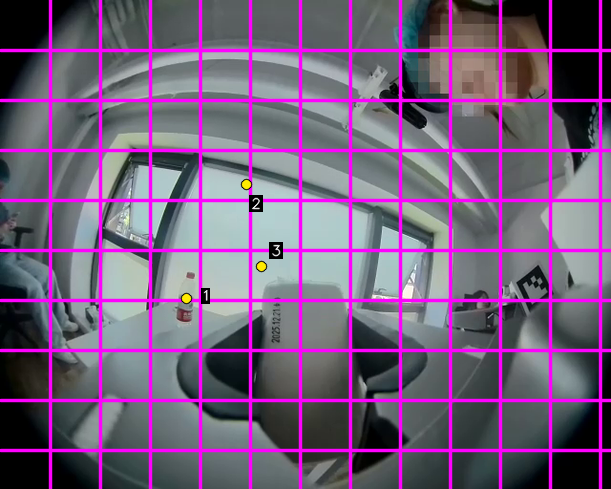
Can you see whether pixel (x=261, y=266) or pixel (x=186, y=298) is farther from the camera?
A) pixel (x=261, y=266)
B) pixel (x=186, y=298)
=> A
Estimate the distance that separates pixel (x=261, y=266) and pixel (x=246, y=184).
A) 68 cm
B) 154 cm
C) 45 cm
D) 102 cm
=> A
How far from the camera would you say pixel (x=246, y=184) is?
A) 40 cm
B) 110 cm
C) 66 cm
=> B
